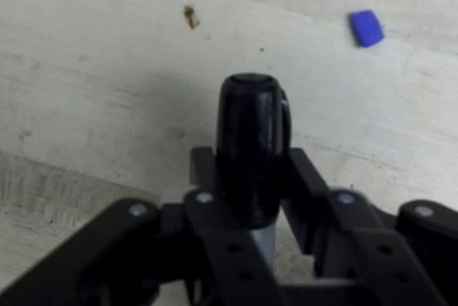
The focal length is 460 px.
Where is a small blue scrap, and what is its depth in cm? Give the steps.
Position in the image: (365, 24)
Edges: (360, 11), (374, 44)
Size in the image = sqrt((374 - 360)^2 + (44 - 11)^2) = 36 px
Actual size ≈ 1.4 cm
Distance from the camera = focal length * actual size / size in the image = 460 * 1.4 / 36 = 17.9 cm
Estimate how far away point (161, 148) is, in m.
0.20
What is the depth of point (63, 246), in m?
0.10
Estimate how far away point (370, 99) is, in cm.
18.4
